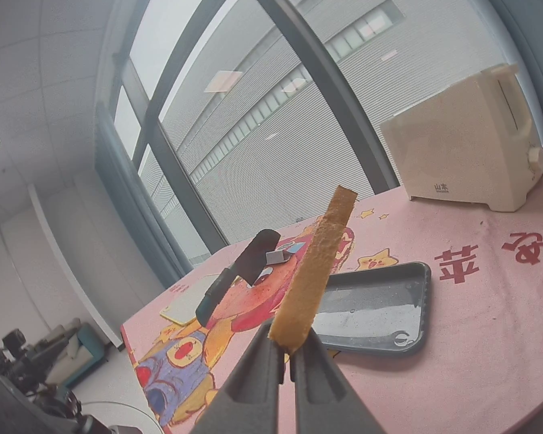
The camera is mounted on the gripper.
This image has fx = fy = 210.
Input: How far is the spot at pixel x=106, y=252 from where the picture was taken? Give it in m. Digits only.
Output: 2.890
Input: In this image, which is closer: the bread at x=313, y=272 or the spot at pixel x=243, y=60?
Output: bread at x=313, y=272
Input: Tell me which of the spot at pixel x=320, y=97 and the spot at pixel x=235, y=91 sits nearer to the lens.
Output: spot at pixel x=320, y=97
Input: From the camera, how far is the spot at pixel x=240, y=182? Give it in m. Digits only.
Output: 1.373
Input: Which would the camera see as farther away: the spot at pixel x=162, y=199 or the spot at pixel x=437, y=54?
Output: spot at pixel x=162, y=199
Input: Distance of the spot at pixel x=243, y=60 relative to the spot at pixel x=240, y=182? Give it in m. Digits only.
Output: 0.730
